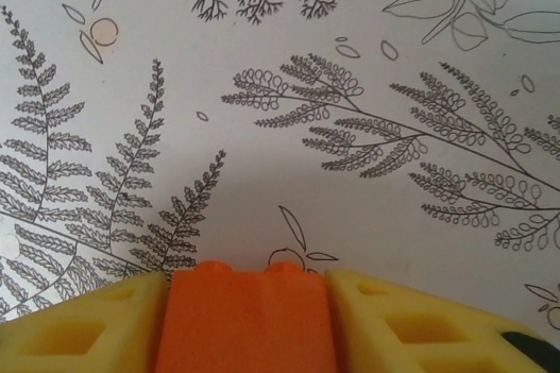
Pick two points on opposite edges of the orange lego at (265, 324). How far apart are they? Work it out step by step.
Real span ≈ 3.2 cm
Opposite edges: (164, 324), (332, 324)
Span in the image = 332 - 164 = 168 px
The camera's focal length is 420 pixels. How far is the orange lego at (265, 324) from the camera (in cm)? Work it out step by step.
Distance from the camera = focal length × real span / span in the image = 420 × 3.2 / 168 = 8.0 cm
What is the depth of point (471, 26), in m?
0.10
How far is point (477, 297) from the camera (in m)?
0.10
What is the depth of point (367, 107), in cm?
10.2
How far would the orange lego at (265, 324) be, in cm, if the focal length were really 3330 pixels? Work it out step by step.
Distance from the camera = focal length × real span / span in the image = 3330 × 3.2 / 168 = 63.4 cm
